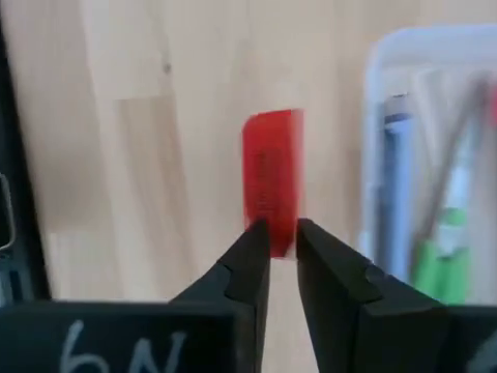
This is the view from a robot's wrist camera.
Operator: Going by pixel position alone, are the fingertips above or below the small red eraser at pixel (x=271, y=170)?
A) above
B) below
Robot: B
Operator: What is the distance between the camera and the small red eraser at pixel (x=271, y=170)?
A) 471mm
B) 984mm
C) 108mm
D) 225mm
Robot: C
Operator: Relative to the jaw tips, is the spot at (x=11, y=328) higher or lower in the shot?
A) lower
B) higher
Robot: A
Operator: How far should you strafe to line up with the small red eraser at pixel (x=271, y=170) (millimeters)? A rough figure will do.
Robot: 3mm to the left
